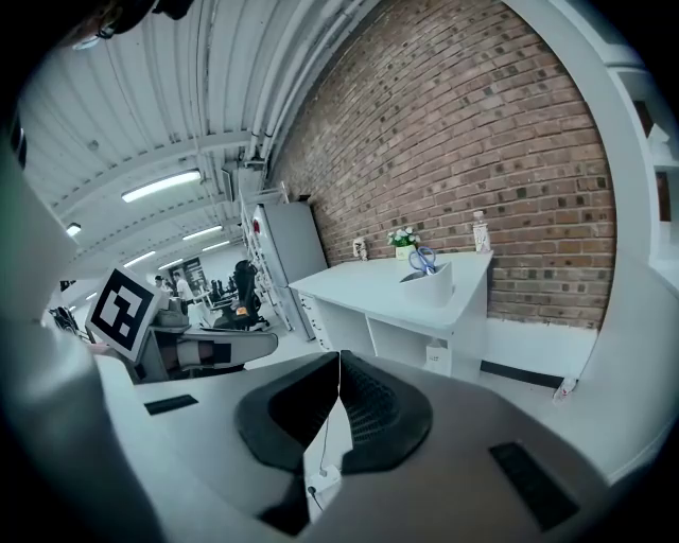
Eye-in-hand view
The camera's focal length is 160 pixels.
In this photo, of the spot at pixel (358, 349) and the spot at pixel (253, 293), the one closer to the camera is the spot at pixel (358, 349).
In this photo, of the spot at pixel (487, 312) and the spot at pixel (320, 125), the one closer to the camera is the spot at pixel (487, 312).
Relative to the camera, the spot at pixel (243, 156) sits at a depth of 6.5 feet.
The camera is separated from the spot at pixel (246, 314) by 6.2 feet.
